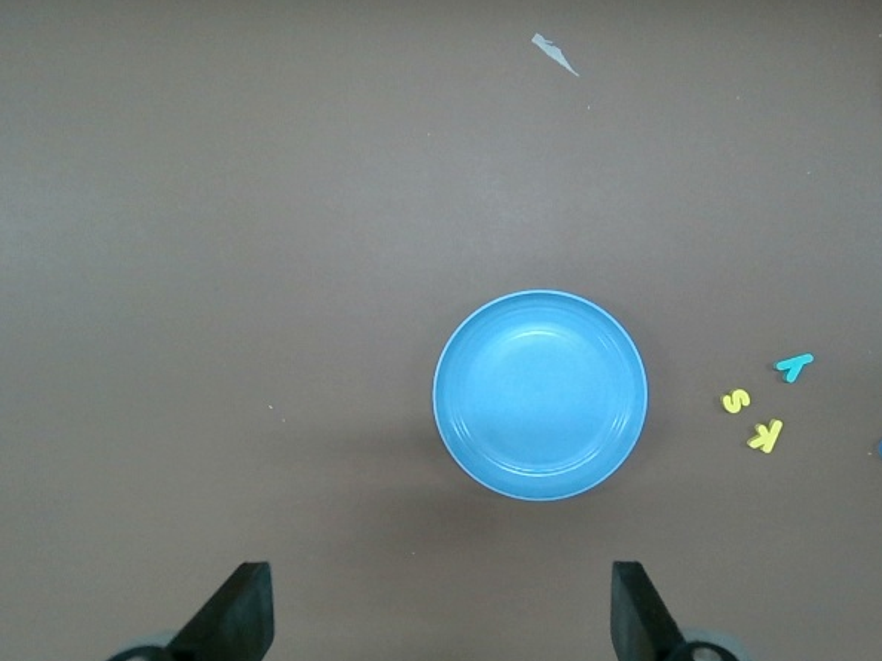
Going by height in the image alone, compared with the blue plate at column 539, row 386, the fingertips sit lower.
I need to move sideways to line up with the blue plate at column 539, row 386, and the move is 2.6 in right.
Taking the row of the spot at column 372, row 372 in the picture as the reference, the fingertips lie below it.
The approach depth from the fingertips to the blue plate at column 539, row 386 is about 15.2 in.
